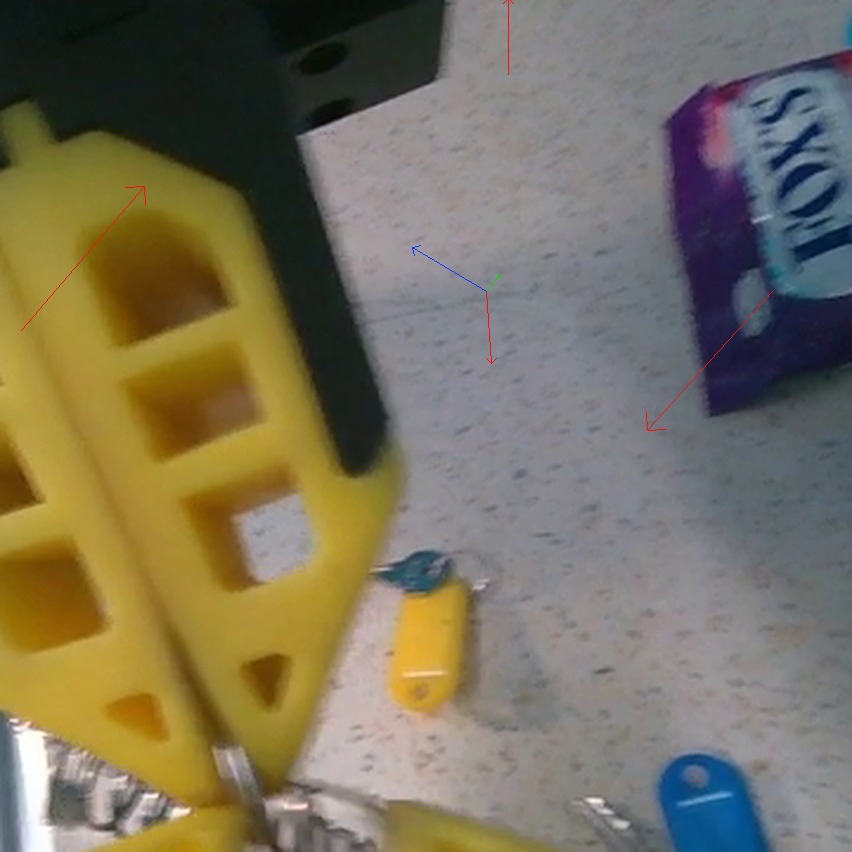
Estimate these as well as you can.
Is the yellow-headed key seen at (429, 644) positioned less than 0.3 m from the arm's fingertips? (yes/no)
Yes
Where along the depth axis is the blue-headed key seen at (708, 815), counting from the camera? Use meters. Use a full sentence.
The distance between the lens and the blue-headed key seen at (708, 815) is 0.236 m.
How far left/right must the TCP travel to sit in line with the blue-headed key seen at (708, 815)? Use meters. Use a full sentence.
The arm's lateral step to align the jaws with the blue-headed key seen at (708, 815) is 0.104 m right.
